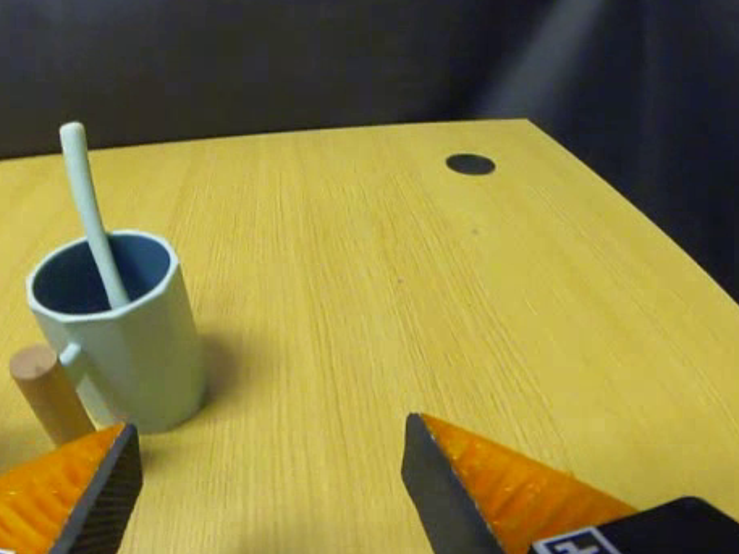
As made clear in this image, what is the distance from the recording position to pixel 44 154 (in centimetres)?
57.2

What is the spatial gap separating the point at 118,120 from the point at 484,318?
20.19 inches

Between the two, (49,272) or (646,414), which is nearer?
(49,272)

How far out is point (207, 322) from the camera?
334mm

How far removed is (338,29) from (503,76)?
23.6cm

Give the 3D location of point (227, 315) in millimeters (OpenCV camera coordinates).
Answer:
(-95, 31, 341)

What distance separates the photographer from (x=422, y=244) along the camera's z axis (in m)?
0.41

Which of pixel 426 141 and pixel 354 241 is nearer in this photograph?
pixel 354 241

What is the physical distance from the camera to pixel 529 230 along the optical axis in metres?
0.43

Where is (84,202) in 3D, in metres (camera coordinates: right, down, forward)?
(-0.133, -0.037, 0.215)

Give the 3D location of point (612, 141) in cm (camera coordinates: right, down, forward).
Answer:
(37.2, -21.2, 69.3)

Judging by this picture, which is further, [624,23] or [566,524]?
[624,23]

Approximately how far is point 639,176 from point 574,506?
2.481 ft

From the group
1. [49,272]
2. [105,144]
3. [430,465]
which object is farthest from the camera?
[105,144]

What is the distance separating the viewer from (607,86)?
643 mm

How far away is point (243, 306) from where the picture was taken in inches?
13.74

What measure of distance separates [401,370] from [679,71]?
63.3 cm

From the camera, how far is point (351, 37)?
554 mm

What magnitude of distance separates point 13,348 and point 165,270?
0.16 meters

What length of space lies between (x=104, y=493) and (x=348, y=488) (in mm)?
153

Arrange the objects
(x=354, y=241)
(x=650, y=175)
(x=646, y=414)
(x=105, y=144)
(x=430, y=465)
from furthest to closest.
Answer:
(x=650, y=175), (x=105, y=144), (x=354, y=241), (x=646, y=414), (x=430, y=465)

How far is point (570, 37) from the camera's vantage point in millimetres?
601

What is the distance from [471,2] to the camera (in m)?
0.55
